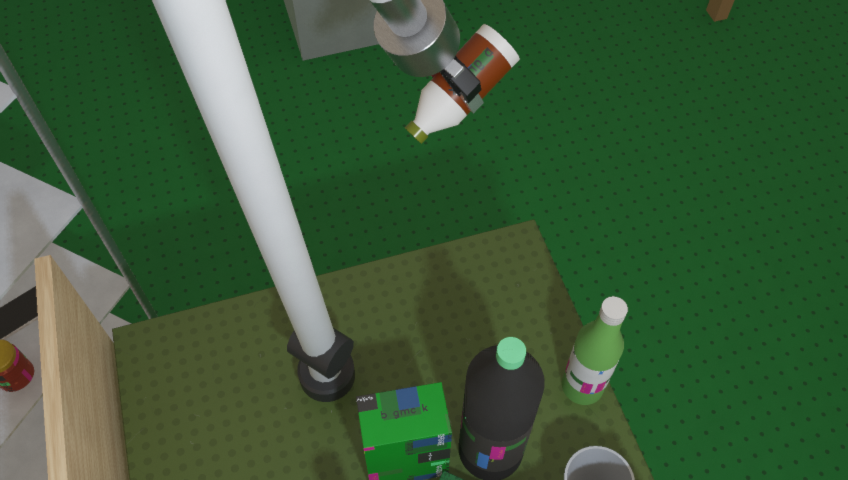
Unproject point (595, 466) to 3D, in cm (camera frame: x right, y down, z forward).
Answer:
(21.8, 28.8, 105.1)

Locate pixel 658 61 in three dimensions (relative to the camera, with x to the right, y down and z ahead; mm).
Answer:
(702, -535, 2477)

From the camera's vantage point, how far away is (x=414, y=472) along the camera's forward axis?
1.06m

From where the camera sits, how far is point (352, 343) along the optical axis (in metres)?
1.09

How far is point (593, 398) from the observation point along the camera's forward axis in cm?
113.8

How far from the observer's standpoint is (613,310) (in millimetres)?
975

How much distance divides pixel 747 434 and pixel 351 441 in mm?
1109

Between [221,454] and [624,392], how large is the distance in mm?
1080

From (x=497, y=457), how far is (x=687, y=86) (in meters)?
1.72

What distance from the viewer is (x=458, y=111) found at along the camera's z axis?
1.04 metres

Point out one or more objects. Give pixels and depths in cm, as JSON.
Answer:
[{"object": "bottle", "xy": [499, 409], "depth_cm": 89.7}]

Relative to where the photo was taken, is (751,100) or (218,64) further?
(751,100)

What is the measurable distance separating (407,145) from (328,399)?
4.118 feet

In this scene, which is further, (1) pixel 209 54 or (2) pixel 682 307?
(2) pixel 682 307

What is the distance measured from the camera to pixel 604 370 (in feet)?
3.47

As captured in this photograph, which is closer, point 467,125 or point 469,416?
point 469,416

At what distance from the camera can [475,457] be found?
1.04 meters

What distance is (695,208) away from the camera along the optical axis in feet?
7.17
